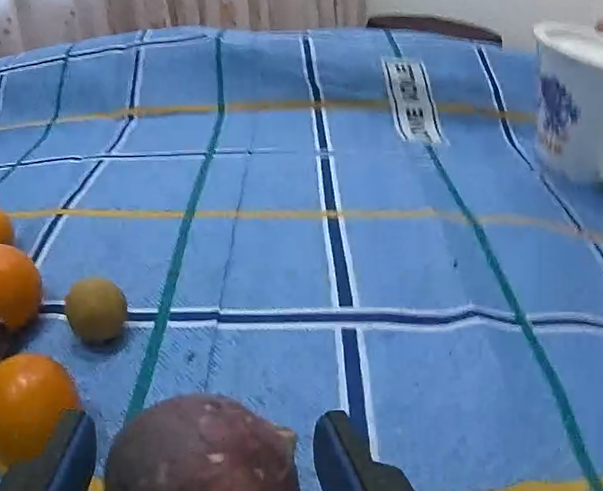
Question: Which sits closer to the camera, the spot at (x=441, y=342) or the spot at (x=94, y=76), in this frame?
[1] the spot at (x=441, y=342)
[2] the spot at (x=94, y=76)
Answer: 1

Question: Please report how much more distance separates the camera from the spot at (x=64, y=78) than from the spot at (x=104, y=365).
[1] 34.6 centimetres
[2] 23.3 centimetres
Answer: 2

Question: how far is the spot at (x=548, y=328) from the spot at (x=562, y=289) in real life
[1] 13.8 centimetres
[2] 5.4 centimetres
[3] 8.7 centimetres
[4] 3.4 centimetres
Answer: 4

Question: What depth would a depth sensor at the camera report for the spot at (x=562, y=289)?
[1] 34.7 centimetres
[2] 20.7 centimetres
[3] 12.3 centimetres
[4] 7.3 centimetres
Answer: 2

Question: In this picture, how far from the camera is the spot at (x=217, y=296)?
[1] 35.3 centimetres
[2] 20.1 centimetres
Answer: 2

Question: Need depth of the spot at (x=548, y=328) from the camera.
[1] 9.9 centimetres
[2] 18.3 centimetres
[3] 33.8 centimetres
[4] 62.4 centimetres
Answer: 2

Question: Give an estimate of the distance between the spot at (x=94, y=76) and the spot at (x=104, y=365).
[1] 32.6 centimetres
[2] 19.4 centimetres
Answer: 1

